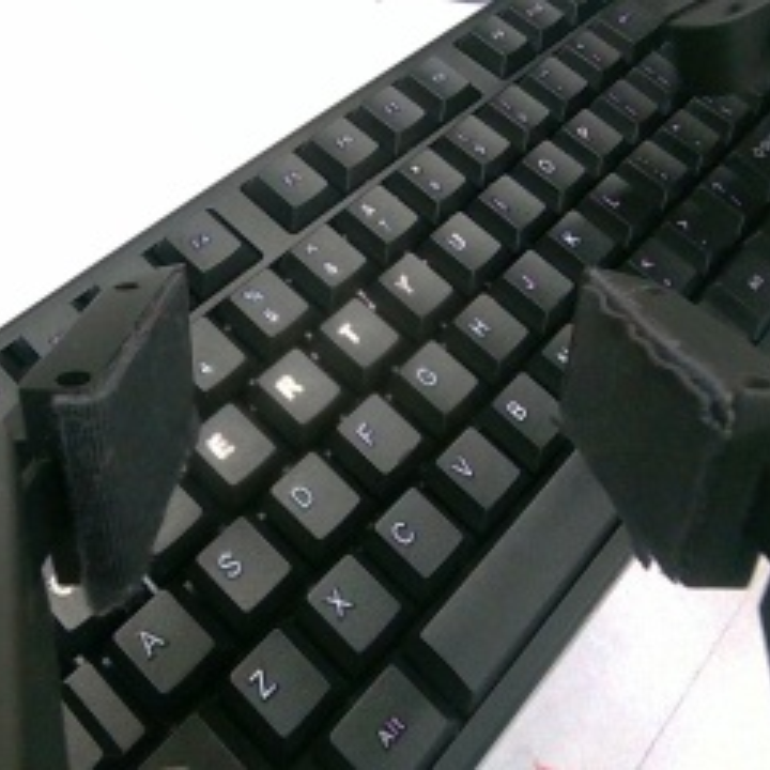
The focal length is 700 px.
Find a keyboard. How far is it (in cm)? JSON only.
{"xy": [393, 556], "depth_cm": 13.3}
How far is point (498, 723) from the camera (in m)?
0.127
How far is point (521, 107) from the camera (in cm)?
19.0
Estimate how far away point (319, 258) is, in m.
0.160
